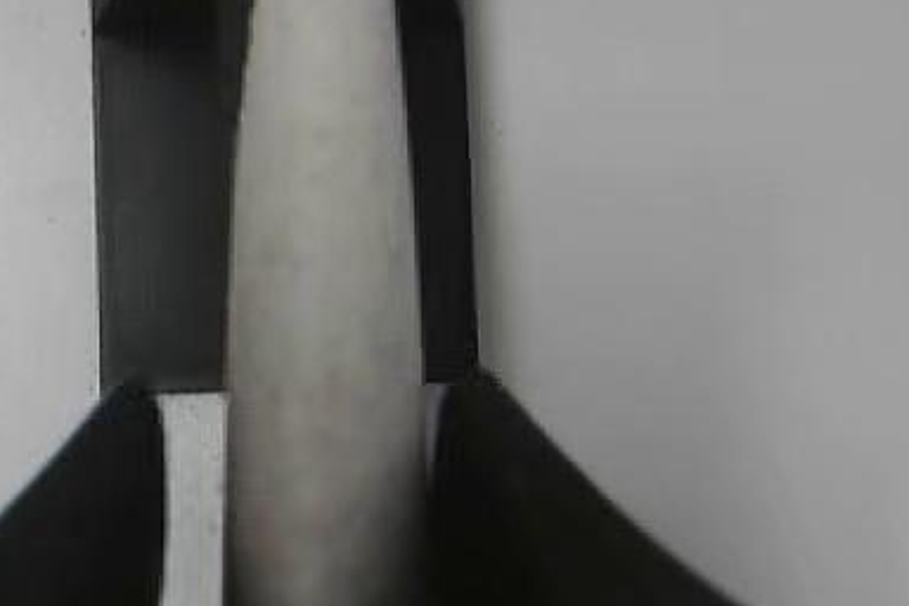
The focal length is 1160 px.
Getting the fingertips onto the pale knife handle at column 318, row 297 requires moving 0.0in to the right, 1.0in up and 0.3in back.
